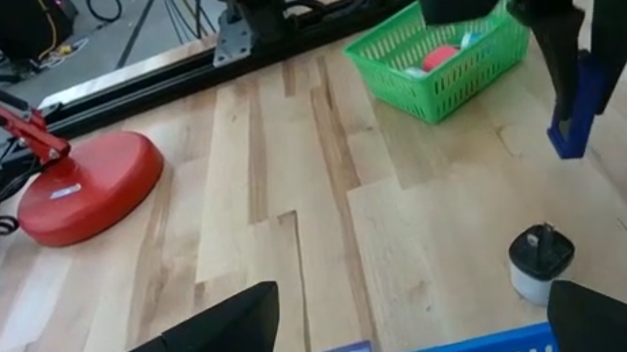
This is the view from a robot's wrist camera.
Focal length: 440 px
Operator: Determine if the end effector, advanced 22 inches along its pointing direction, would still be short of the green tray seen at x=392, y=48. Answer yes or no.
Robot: no
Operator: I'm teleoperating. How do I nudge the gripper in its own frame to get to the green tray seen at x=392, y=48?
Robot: right 0.1 inches, up 2.6 inches, forward 14.4 inches
